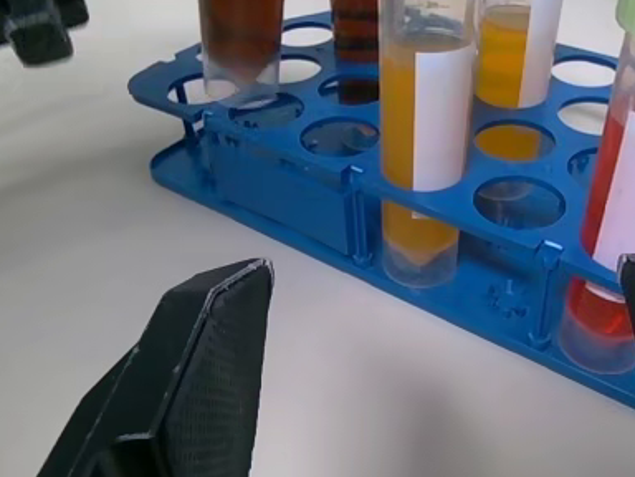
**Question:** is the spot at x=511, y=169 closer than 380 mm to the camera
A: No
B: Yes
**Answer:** B: Yes

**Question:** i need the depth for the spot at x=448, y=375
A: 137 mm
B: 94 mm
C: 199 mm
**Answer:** C: 199 mm

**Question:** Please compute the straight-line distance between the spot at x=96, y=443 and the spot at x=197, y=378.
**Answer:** 12 mm.

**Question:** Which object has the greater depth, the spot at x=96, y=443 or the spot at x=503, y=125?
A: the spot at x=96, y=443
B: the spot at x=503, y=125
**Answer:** B: the spot at x=503, y=125

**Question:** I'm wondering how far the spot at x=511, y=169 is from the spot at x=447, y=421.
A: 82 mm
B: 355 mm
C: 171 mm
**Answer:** A: 82 mm

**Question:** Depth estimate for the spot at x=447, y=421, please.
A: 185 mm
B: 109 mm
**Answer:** A: 185 mm

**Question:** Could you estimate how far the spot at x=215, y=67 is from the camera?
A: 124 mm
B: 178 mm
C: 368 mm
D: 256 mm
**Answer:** D: 256 mm

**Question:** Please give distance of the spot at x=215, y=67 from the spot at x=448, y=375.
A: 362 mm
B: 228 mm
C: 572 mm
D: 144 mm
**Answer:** D: 144 mm

